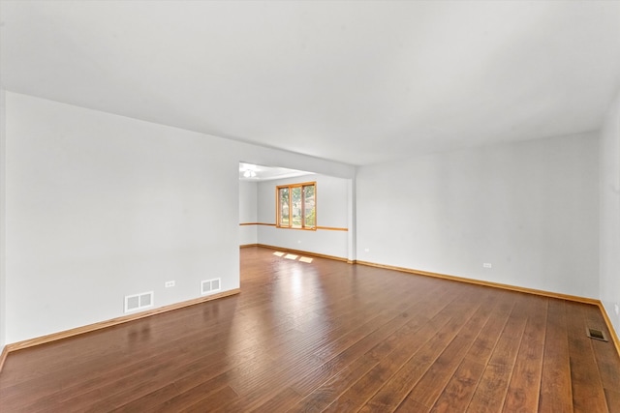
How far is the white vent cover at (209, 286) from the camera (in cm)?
391.1
